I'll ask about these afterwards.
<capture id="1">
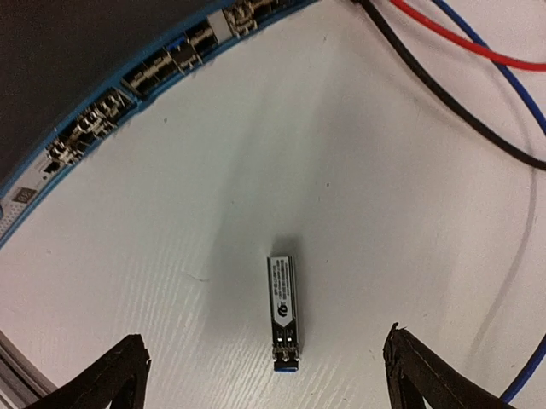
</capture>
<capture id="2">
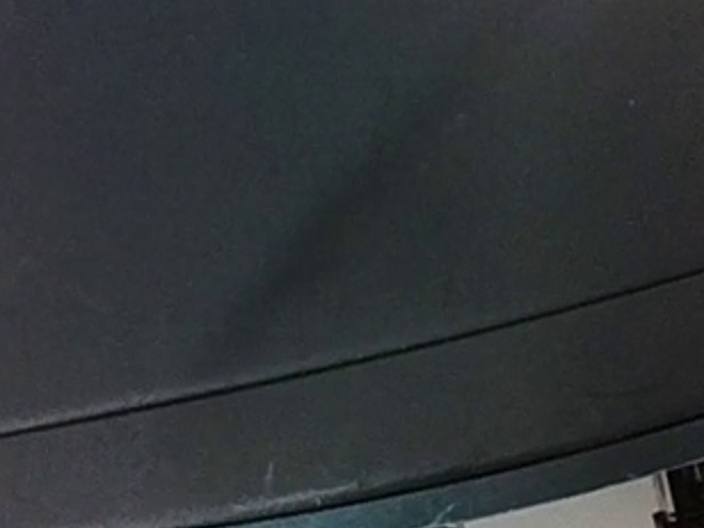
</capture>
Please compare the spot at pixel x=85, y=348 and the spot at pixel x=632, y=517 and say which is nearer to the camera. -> the spot at pixel x=85, y=348
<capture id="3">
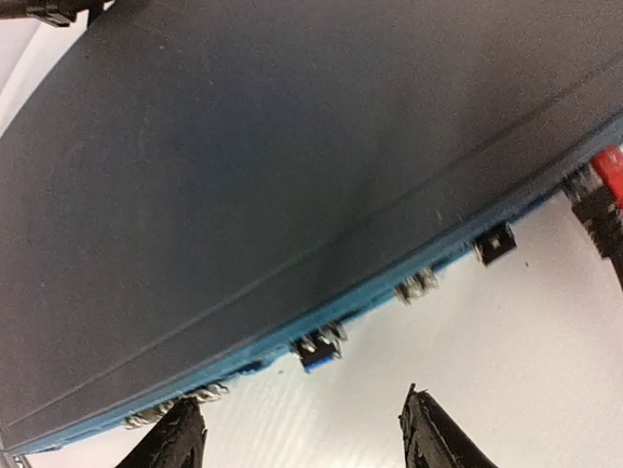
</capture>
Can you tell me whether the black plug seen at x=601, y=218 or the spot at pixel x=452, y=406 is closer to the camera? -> the black plug seen at x=601, y=218
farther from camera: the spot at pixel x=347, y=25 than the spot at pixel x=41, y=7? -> no
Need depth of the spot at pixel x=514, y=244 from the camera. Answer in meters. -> 0.101 m
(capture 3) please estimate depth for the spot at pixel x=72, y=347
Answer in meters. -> 0.155 m
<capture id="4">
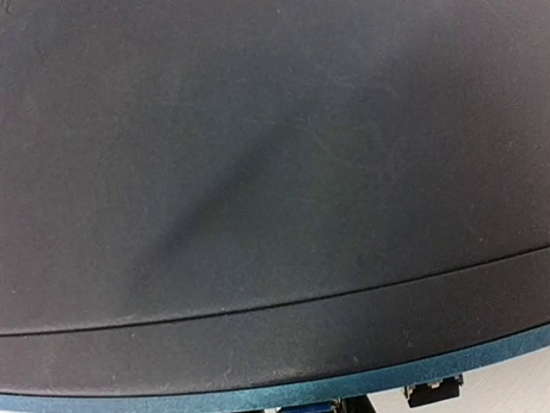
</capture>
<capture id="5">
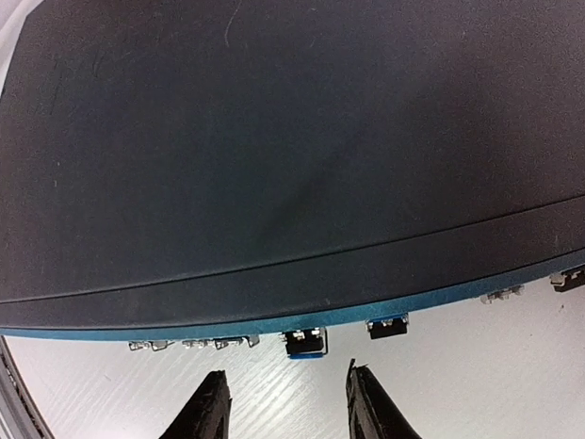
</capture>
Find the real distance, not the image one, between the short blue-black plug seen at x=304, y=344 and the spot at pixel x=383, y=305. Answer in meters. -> 0.028 m
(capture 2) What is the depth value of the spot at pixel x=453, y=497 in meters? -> 0.085 m
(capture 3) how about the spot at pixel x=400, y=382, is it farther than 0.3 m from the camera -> no
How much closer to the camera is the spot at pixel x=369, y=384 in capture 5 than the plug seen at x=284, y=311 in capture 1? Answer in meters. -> 0.061 m
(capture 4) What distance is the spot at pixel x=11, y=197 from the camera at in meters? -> 0.104 m
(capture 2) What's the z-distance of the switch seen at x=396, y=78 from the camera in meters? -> 0.094 m
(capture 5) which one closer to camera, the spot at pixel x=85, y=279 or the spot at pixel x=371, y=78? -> the spot at pixel x=371, y=78
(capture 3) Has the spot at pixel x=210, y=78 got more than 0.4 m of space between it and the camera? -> no
